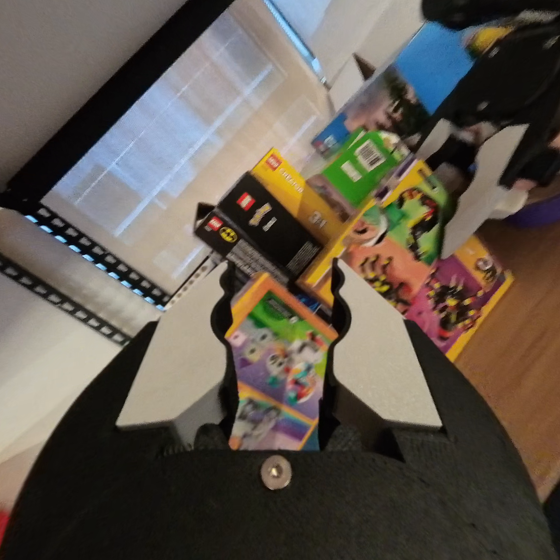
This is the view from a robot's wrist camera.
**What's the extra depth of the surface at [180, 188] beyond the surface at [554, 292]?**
43.2 centimetres, approximately.

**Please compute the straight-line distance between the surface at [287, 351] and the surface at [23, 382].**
72.8 centimetres or so.

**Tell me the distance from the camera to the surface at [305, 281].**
Looks like 21.0 centimetres.

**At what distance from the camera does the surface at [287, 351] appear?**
Roughly 19.8 centimetres.

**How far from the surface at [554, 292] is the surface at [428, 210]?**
They're about 12.7 centimetres apart.

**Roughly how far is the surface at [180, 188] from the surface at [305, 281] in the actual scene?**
The distance is about 55.9 centimetres.

